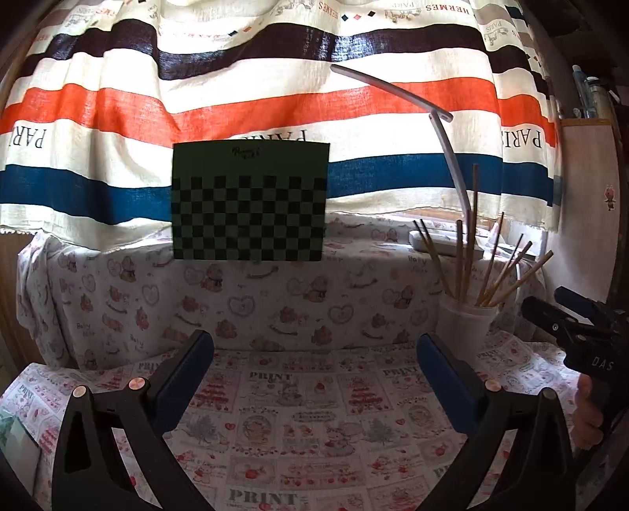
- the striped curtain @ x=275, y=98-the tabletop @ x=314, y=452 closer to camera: the tabletop
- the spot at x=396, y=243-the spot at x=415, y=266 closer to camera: the spot at x=415, y=266
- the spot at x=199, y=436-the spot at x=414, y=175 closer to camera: the spot at x=199, y=436
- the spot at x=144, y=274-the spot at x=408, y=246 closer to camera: the spot at x=144, y=274
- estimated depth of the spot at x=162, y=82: 9 inches
